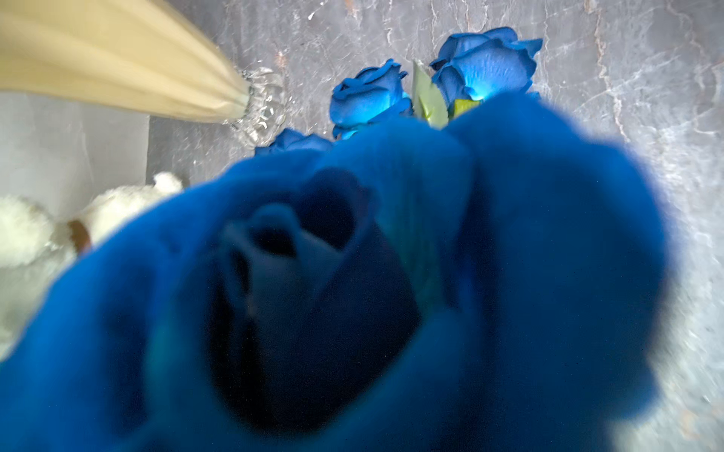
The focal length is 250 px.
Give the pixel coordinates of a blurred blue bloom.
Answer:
(353,292)

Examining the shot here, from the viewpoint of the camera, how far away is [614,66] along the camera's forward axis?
156 millimetres

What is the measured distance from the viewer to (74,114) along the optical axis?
0.411 metres

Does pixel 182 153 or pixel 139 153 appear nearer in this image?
pixel 182 153

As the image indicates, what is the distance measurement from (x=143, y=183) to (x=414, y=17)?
0.540 m

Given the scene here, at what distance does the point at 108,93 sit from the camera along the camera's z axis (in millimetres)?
186

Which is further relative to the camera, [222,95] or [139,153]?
[139,153]

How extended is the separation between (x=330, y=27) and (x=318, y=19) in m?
0.022

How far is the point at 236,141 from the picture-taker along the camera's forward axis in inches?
13.20

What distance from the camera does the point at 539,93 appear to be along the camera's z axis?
17.5 centimetres

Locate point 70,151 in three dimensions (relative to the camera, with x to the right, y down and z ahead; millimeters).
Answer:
(-472, -97, 408)

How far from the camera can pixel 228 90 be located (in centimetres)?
25.0

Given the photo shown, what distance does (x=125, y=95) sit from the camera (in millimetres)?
194

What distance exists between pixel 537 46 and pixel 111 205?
0.437m

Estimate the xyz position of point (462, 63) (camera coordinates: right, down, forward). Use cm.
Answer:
(5.6, -7.9, 14.0)

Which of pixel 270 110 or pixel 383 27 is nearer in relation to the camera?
pixel 383 27

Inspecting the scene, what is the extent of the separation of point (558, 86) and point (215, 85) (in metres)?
0.278

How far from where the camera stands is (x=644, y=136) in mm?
149
